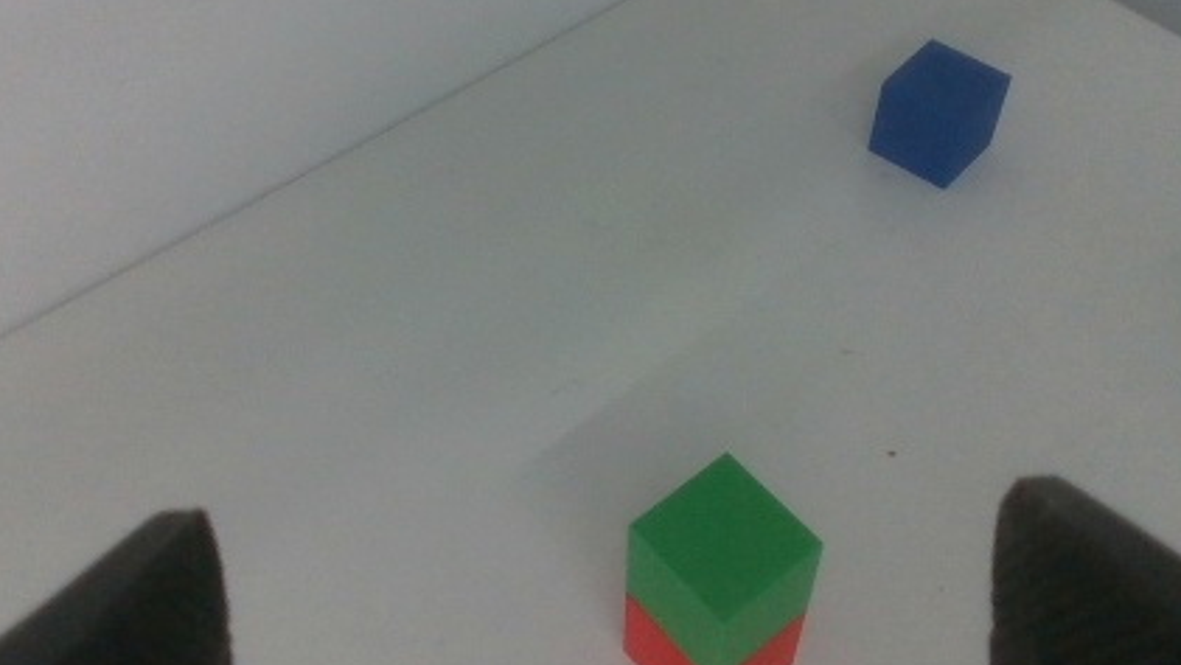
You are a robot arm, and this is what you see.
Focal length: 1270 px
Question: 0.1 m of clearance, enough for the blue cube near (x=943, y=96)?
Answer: Yes

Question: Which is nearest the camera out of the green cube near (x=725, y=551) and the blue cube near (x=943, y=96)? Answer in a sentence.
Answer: The green cube is nearer the lens.

